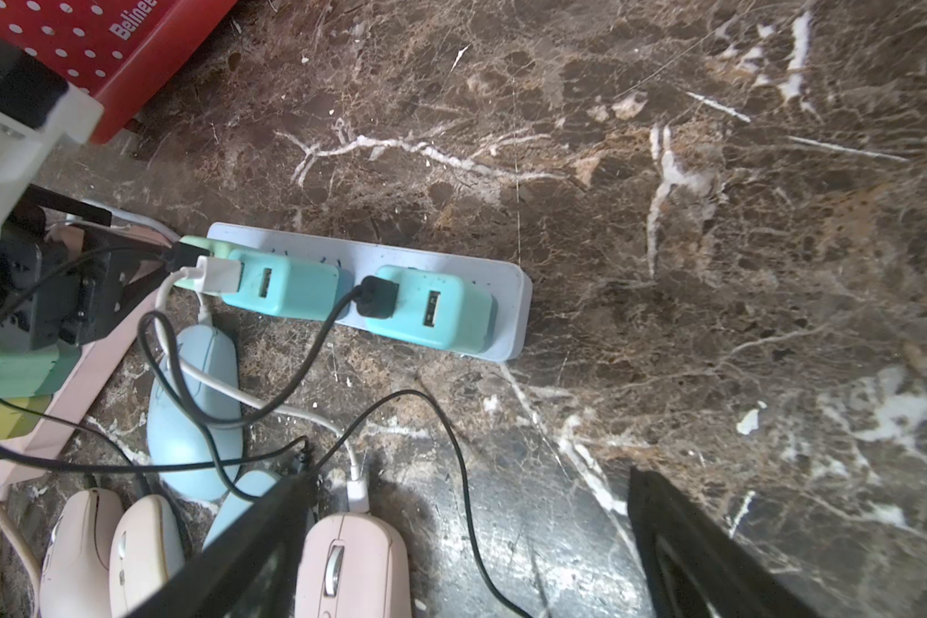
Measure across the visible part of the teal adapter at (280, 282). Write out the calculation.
Actual size: about 2.5 cm
Edge pixels: (274, 315), (286, 256)
Apparent size = sqrt((286 - 274)^2 + (315 - 256)^2) = 60 px
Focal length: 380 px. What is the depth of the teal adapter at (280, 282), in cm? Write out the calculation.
Distance = focal length * actual size / apparent size = 380 * 2.5 / 60 = 15.8 cm
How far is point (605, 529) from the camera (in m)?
0.171
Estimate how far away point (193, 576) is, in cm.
6.2
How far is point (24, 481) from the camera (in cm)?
35.6
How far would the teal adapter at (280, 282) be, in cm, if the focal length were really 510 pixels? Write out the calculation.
Distance = focal length * actual size / apparent size = 510 * 2.5 / 60 = 21.2 cm
